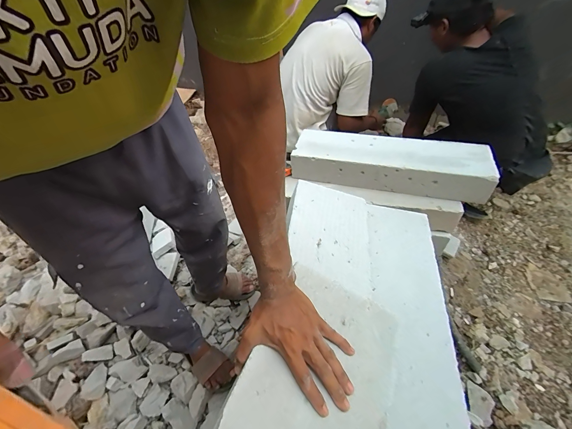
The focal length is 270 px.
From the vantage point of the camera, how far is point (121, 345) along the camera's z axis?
40.82 inches

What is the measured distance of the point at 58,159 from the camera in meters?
0.238

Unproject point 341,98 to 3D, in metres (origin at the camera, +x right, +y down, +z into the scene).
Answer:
(0.247, -0.513, 1.185)

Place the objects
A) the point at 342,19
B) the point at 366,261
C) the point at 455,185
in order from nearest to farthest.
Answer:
the point at 366,261
the point at 455,185
the point at 342,19

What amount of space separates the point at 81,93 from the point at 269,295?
300mm

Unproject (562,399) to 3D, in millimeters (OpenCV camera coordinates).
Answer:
(845, 563, 847)

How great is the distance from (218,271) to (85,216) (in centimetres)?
52.7

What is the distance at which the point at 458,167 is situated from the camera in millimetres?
812

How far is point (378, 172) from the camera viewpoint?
32.22 inches

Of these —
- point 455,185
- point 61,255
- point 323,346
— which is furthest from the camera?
point 455,185

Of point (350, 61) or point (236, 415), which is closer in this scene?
point (236, 415)

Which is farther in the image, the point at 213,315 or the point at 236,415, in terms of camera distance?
the point at 213,315

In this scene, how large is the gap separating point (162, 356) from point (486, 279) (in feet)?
4.255

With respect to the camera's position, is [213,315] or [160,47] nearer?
[160,47]

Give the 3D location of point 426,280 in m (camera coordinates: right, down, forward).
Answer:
(0.340, 0.159, 0.662)

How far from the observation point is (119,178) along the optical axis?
0.439 metres

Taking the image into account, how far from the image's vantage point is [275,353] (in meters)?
0.375

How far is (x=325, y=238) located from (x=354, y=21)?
96.7 cm

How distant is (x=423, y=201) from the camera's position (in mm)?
833

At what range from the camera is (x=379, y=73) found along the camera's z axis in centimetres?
152.9

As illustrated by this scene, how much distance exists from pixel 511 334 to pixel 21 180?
54.45 inches

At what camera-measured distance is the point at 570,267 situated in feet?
3.818

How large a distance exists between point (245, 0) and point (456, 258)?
1.301 metres
